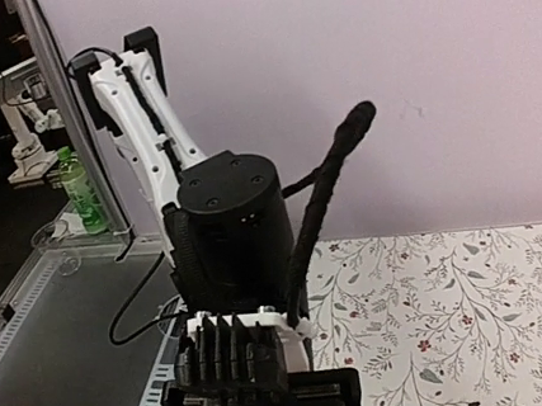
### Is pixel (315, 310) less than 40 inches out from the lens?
yes

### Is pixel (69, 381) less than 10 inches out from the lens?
no

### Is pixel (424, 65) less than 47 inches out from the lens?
yes

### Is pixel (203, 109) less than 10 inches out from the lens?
no

